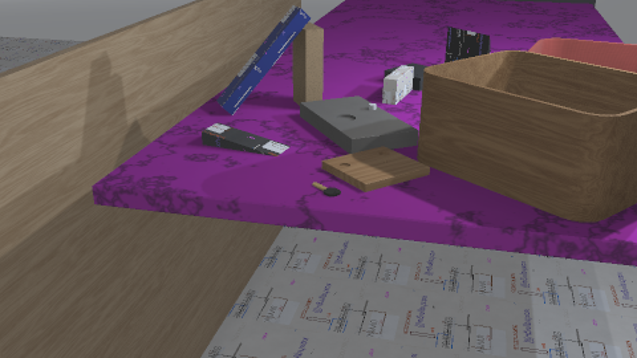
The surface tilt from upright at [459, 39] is 0°.
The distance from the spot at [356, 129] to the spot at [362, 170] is 140 millimetres.
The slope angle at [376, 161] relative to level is 1°.
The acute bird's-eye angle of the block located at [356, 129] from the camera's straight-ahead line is 23°.
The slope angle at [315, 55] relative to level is 90°.
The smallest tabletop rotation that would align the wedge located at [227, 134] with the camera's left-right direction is 23°.
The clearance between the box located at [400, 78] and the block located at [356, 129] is 62 millimetres.
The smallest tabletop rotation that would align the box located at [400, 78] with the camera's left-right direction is 67°.
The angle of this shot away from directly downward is 68°.
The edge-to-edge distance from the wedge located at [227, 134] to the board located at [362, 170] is 82 millimetres.
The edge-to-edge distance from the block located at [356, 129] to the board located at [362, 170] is 12 millimetres.
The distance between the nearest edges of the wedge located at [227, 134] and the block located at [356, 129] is 71 millimetres.
